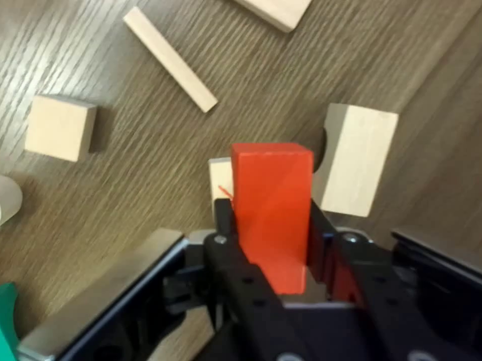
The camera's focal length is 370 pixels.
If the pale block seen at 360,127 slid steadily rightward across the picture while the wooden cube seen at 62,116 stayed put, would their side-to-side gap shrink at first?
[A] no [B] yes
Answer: [A]
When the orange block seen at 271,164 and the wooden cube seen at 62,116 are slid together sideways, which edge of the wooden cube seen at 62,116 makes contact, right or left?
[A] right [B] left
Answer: [A]
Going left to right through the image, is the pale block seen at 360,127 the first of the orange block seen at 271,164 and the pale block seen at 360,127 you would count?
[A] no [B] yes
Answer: [A]
